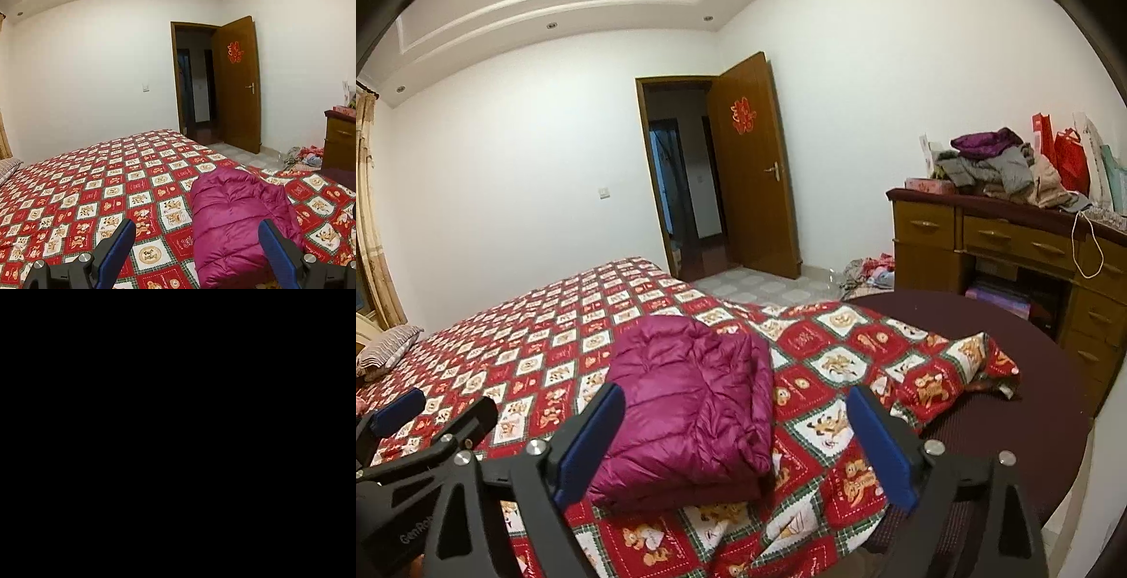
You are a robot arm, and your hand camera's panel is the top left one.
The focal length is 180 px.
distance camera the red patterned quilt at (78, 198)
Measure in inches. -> Estimated at 24.0 in.
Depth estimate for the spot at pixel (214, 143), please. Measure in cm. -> About 325.5 cm.
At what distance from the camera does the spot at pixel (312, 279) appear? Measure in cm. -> It's about 4.3 cm away.
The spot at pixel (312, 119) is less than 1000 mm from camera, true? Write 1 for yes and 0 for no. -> 0
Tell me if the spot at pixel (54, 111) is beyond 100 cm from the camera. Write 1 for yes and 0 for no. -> 1
